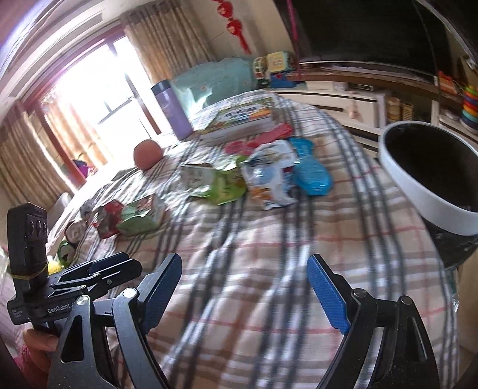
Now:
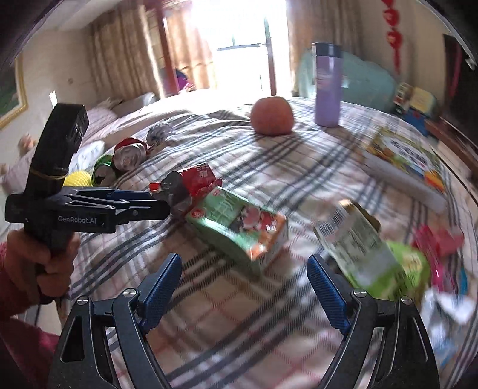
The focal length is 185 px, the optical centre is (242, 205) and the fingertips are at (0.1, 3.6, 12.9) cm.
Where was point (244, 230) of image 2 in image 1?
[141, 211]
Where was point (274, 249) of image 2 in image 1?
[158, 210]
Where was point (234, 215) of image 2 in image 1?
[135, 210]
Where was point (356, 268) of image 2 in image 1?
[200, 189]
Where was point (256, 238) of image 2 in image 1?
[146, 209]
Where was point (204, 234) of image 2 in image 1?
[128, 229]
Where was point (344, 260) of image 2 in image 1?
[194, 191]
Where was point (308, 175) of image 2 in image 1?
[174, 172]
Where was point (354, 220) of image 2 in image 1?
[188, 171]
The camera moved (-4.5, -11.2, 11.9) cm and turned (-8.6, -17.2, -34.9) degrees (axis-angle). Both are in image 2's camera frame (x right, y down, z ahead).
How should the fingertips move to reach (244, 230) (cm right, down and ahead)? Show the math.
Same point in image 1: (141, 211)
Lens distortion: too large to triangulate
Estimated depth ≈ 13.9 cm
Right of the camera = (x − centre x) × depth / focal length = (244 − 242) × 13.9 / 185 = 0.2 cm
Down from the camera = (y − centre y) × depth / focal length = (230 − 205) × 13.9 / 185 = 1.9 cm
From the fingertips = (right, down, depth) − fingertips = (0.2, 1.9, 13.9) − (0.1, 3.6, 12.9) = (0.1, -1.7, 1.0) cm
Between the fingers? maybe
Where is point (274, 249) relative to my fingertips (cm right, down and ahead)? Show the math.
Same point in image 1: (158, 210)
Lens distortion: too large to triangulate
Estimated depth ≈ 13.6 cm
Right of the camera = (x − centre x) × depth / focal length = (274 − 242) × 13.6 / 185 = 2.4 cm
Down from the camera = (y − centre y) × depth / focal length = (249 − 205) × 13.6 / 185 = 3.2 cm
From the fingertips = (right, down, depth) − fingertips = (2.4, 3.2, 13.6) − (0.1, 3.6, 12.9) = (2.3, -0.4, 0.7) cm
Between the fingers? maybe
